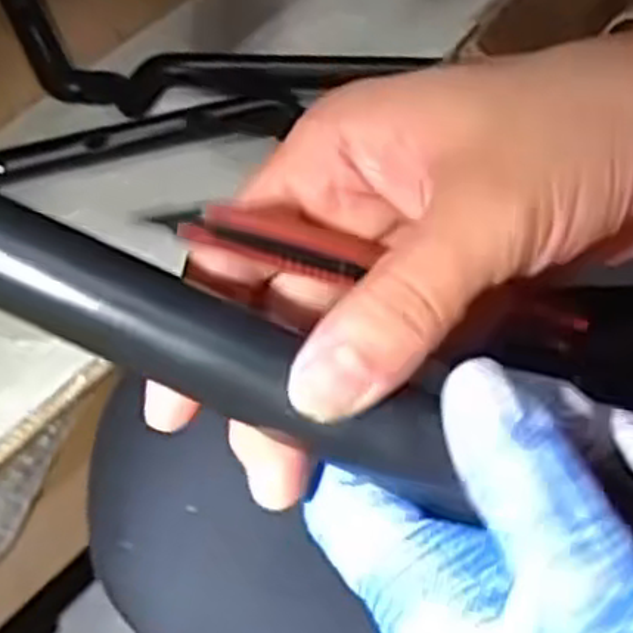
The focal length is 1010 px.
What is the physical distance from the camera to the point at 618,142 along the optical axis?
0.662 ft

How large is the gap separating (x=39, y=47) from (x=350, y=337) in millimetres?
553

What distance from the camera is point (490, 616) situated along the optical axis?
0.191m

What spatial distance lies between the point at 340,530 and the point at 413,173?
7.8 centimetres

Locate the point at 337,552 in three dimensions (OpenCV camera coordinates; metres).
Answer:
(0.004, 0.050, 0.220)

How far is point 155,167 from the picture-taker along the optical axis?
66.5 cm

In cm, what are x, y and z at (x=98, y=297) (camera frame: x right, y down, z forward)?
(-4.5, -0.4, 21.0)

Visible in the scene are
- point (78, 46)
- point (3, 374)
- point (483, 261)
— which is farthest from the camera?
point (78, 46)

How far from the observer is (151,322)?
21.0 cm

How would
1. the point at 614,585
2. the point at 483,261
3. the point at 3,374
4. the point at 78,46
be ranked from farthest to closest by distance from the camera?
the point at 78,46 > the point at 3,374 > the point at 483,261 > the point at 614,585

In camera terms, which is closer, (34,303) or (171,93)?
(34,303)

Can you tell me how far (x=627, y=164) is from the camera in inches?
8.01

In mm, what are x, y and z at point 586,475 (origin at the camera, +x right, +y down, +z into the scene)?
(51, 30, 191)

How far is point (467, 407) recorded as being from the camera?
0.202 m

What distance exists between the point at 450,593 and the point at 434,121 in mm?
96

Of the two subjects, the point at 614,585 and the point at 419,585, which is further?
the point at 419,585

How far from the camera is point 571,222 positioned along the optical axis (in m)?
0.202

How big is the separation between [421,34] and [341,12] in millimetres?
60

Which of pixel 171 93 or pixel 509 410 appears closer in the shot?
pixel 509 410

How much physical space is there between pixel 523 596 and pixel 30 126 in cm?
57.3

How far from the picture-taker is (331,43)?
717mm

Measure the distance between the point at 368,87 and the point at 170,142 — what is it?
456 millimetres

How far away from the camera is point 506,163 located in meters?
0.199
